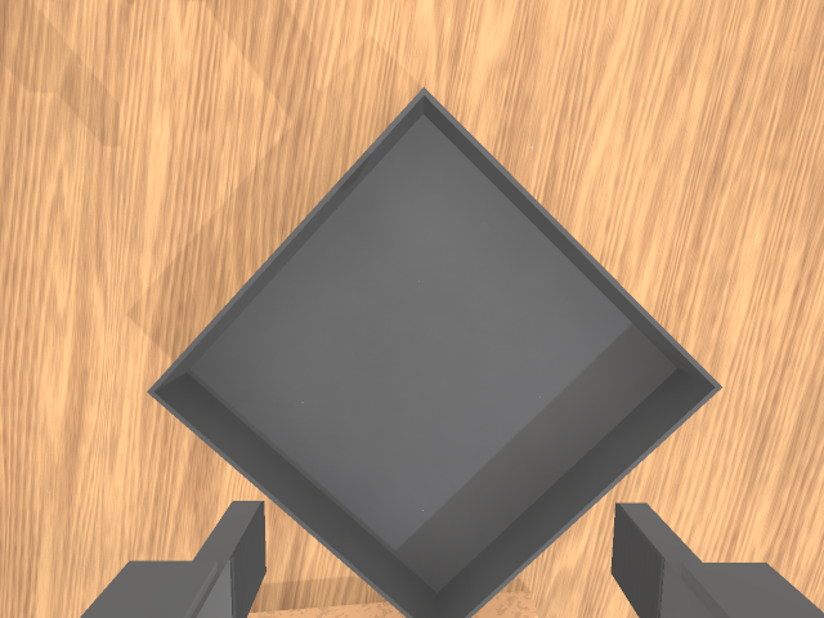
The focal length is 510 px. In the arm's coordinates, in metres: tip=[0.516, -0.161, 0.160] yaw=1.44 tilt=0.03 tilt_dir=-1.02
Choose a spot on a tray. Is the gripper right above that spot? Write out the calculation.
Tray: pixel (433, 372)
Going straight down, the gripper lands at: (428, 380)
Gap right in the picture: about 0.002 m
Gap up in the picture: about 0.004 m
Picture right, in the arm's axes = (cos(yaw), sin(yaw)) = (cos(1.44), sin(1.44)) = (0.130, 0.991)
Picture up, in the arm's axes = (-sin(yaw), cos(yaw)) = (-0.991, 0.130)
Move = gap right * picture right + gap up * picture up = 0.002 * (0.130, 0.991) + 0.004 * (-0.991, 0.130) = (-0.004, 0.003) m
Goal = tip + move = (0.516, -0.161) + (-0.004, 0.003) = (0.512, -0.158) m
Distance to move = sqrt((-0.004)^2 + 0.003^2) = 0.005 m
Lined up (within 0.02 m)? 0.005 < 0.02, so yes
